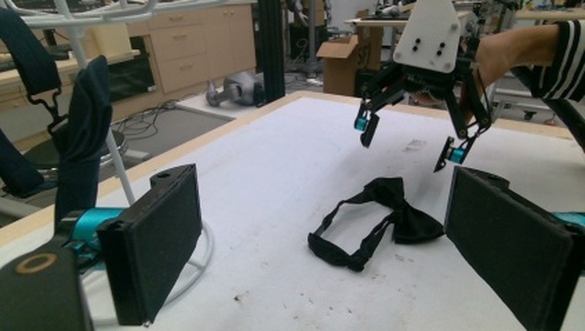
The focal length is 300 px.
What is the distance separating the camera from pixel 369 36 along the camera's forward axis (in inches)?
87.94

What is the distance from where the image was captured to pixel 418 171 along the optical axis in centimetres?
39.3

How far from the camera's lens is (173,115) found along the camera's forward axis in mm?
2492

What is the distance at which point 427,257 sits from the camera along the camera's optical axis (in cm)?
26.5

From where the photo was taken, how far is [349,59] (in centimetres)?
216.8

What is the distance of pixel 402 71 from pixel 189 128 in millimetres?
2090

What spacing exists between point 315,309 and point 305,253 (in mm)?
58

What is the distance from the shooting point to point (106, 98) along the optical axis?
0.14 meters

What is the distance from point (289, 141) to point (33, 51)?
1.217ft

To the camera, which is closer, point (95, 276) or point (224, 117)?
point (95, 276)

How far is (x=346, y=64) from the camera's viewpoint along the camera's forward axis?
219.3 cm

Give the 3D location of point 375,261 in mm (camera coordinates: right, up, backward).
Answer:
(75, -86, -264)

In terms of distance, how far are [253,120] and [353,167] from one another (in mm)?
290

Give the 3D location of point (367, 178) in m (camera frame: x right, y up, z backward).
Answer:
(0.097, -0.019, -0.382)

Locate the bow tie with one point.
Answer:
[403, 213]

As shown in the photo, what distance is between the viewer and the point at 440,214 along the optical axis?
31.6cm

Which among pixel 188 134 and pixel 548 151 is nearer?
pixel 548 151

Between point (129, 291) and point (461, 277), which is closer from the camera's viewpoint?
point (129, 291)
